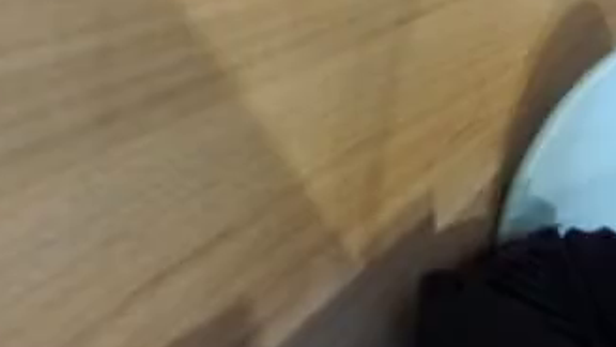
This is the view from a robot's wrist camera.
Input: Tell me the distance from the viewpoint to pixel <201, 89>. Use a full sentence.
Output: The range from the camera to pixel <201, 89> is 9.3 centimetres.
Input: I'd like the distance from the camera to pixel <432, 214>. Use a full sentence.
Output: The z-distance from the camera to pixel <432, 214> is 15.6 centimetres.
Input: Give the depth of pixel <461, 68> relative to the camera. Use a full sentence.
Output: Pixel <461, 68> has a depth from the camera of 15.1 centimetres.
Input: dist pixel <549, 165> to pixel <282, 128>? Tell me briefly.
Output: Straight-line distance, pixel <549, 165> to pixel <282, 128>: 10.5 centimetres.
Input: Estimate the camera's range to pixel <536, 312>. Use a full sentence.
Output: The depth of pixel <536, 312> is 14.5 centimetres.
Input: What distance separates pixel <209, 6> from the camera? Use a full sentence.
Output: The scene depth at pixel <209, 6> is 9.1 centimetres.
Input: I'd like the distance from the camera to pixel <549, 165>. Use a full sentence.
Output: In camera coordinates, pixel <549, 165> has a depth of 18.5 centimetres.
